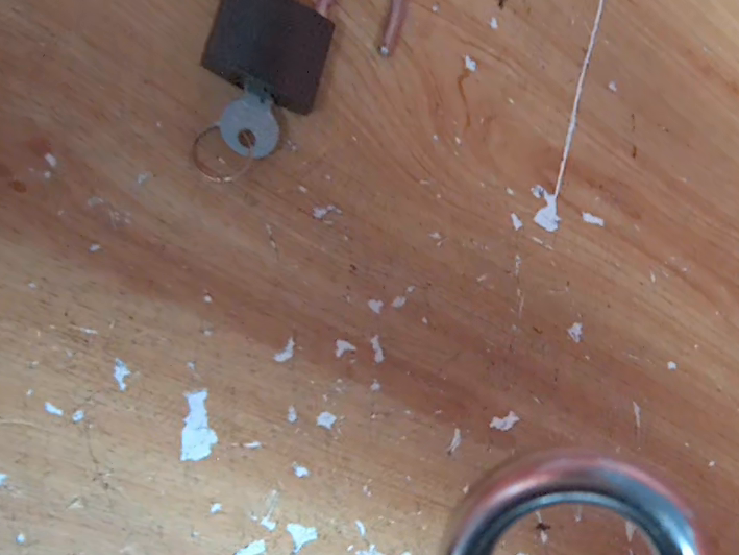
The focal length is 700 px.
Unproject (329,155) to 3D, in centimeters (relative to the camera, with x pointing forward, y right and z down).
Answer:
(25.0, -0.9, -3.7)

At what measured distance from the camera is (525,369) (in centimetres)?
26.1

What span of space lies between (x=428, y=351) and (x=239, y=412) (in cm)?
6.4

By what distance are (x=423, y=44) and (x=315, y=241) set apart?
78 mm

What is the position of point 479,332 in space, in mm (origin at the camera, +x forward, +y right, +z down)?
(258, 42, 19)

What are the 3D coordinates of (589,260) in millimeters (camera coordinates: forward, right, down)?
(272, 89, -7)

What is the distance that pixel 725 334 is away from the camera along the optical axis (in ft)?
0.94

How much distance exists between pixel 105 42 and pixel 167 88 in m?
0.02

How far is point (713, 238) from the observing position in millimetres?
291

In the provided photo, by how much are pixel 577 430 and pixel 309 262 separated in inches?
4.63

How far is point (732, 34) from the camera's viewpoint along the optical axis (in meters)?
0.30

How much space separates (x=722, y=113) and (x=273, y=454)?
0.766 ft

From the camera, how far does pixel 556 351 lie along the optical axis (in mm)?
265

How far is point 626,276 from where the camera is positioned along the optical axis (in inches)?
10.90

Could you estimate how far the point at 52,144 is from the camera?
231 millimetres

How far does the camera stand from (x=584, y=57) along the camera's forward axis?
0.921 ft

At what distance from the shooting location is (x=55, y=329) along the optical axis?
226 millimetres
